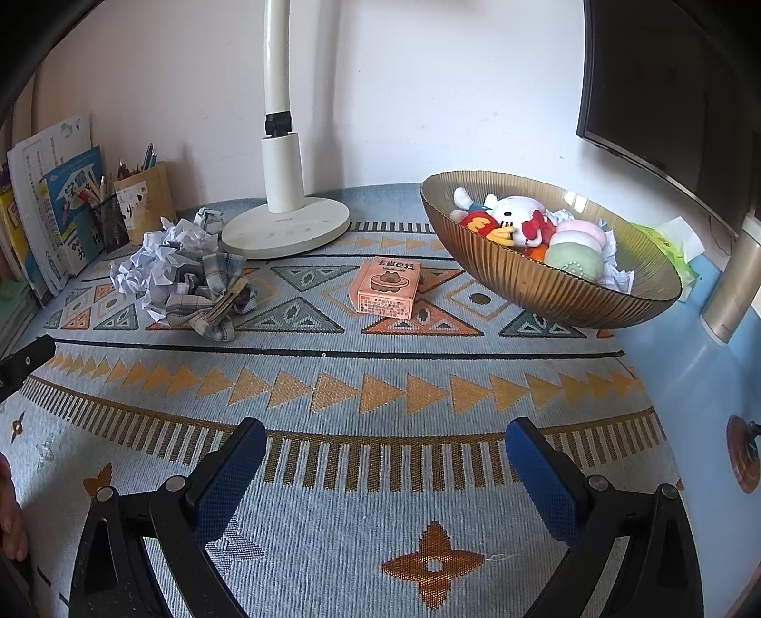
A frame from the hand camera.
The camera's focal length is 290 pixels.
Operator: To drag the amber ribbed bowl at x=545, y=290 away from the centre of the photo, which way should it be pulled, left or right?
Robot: Right.
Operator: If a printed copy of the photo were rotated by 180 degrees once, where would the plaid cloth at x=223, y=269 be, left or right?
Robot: Right.
